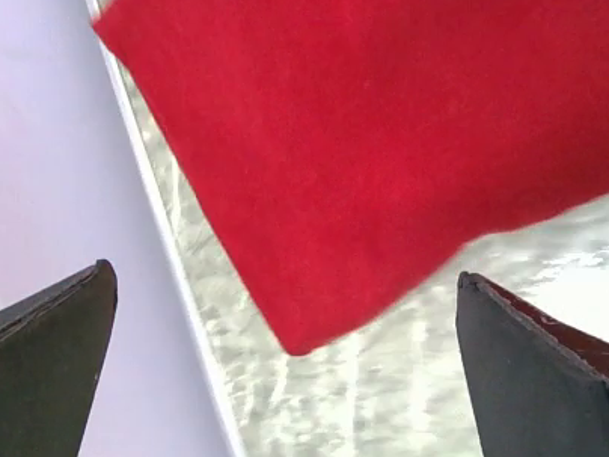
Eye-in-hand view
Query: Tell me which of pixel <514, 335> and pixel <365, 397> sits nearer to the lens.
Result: pixel <514, 335>
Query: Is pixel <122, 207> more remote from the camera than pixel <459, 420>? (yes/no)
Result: Yes.
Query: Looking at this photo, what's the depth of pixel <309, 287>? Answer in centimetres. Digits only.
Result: 27.6
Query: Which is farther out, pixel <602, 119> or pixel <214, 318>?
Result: pixel <214, 318>
